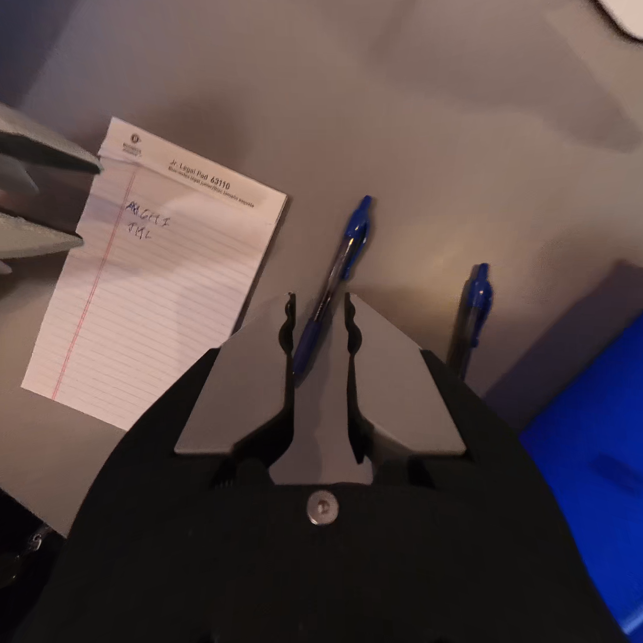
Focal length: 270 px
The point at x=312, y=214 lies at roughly 0.18 meters from the camera.
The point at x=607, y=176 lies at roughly 0.17 meters from the camera.
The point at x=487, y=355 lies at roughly 0.19 meters from the camera.
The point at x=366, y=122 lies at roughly 0.18 meters from the camera.
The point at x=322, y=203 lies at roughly 0.18 meters from the camera.
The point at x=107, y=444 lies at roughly 0.21 meters from the camera.
